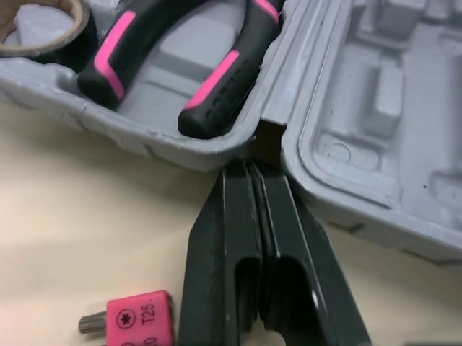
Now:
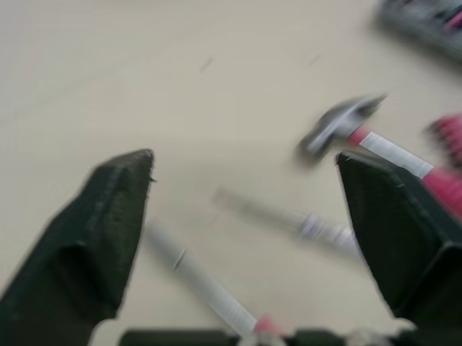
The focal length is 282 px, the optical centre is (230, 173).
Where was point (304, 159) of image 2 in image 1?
out of view
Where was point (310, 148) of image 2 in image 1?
out of view
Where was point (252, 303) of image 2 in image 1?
out of view
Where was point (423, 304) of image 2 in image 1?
on the gripper
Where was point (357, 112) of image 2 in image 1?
out of view
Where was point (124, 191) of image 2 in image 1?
on the gripper
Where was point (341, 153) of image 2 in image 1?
on the gripper
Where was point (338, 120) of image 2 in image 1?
out of view
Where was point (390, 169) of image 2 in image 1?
on the gripper
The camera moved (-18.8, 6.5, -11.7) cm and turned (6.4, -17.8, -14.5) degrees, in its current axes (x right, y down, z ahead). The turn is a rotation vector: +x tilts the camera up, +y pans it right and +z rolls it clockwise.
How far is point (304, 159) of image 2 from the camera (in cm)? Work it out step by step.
Same point in image 1: out of view, so can't triangulate
Depth ~ 20.1 cm
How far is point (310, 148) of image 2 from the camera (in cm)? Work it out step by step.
Same point in image 1: out of view, so can't triangulate
Depth ~ 20.3 cm
